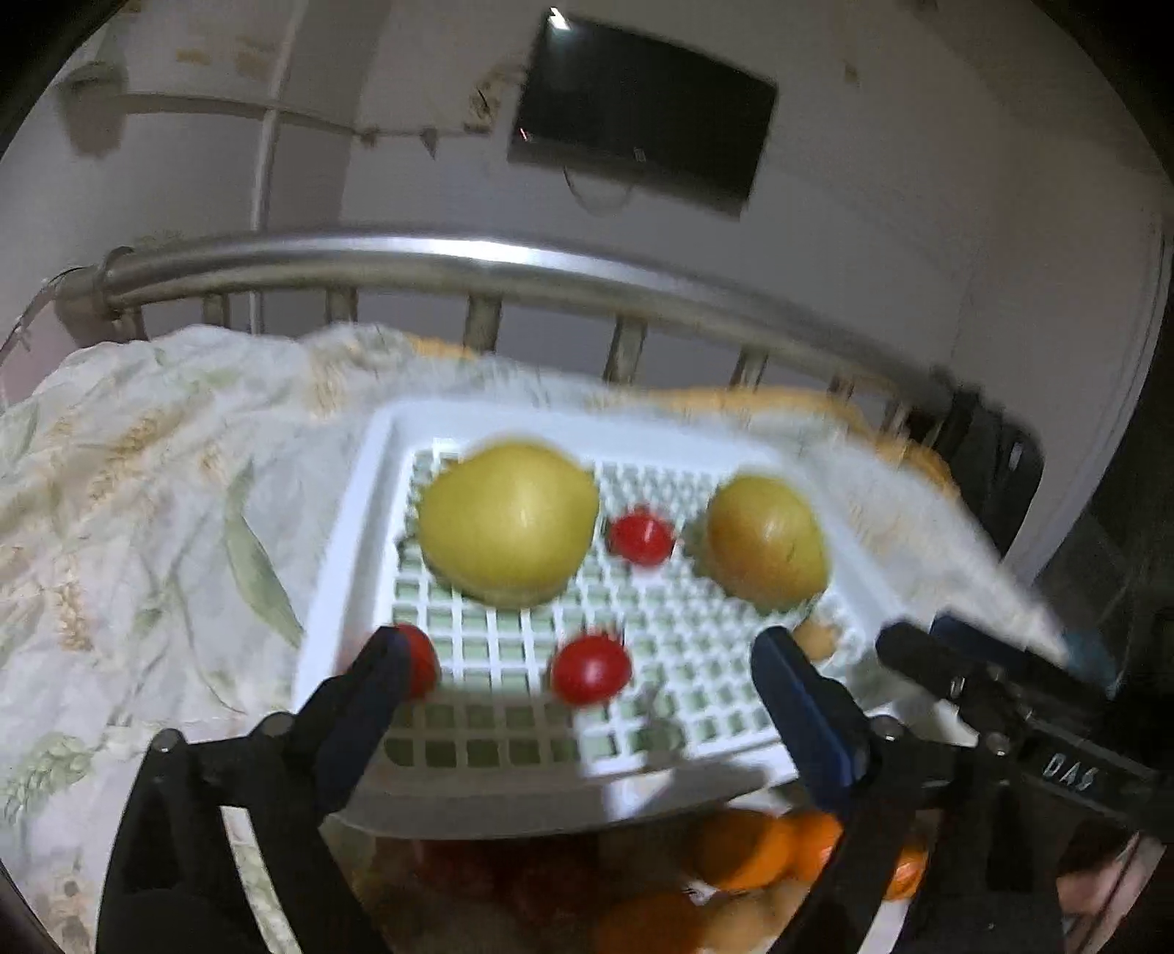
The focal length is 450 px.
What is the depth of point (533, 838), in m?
0.12
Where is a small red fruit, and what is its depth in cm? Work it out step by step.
Pixel: (642, 538)
Endpoints: (616, 519), (667, 559)
Size in pixels = sqrt((667 - 616)^2 + (559 - 519)^2) = 65 px
Physical size: about 3.4 cm
Depth = focal length * physical size / size in pixels = 450 * 3.4 / 65 = 23.5 cm
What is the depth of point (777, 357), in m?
0.43
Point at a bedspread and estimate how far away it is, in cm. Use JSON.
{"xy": [210, 568], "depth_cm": 16.8}
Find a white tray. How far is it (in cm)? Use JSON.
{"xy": [483, 759], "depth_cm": 14.3}
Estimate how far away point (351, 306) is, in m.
0.34
